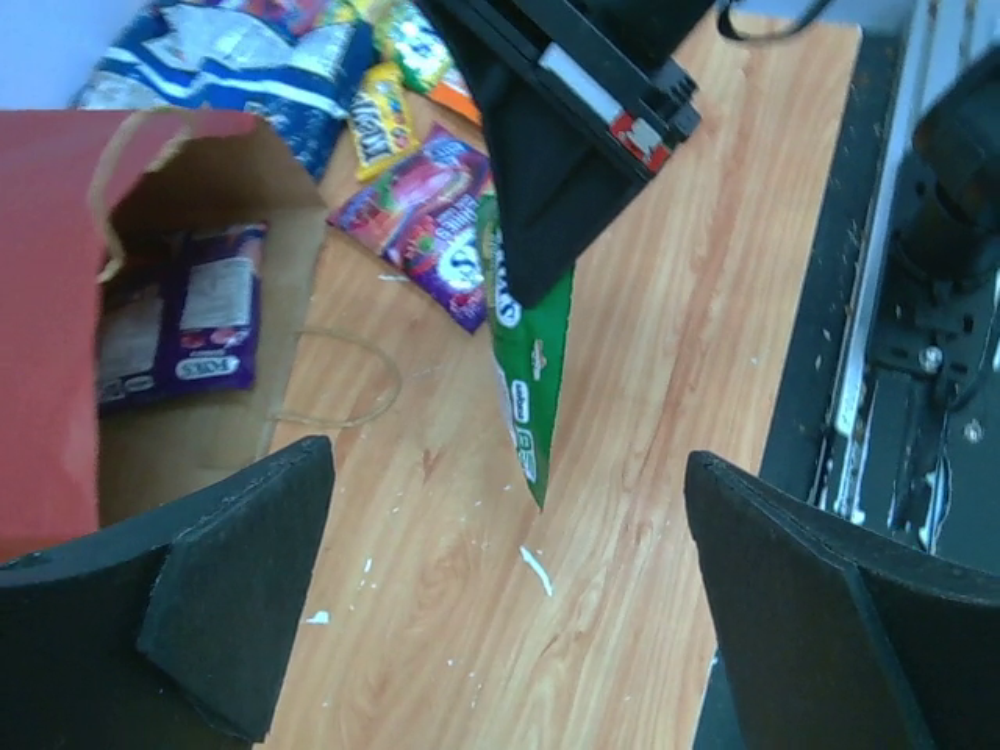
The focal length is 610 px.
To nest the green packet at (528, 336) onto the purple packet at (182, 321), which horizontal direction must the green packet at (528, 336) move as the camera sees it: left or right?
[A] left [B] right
A

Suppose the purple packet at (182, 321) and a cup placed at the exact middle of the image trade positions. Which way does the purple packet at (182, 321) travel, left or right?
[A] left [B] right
B

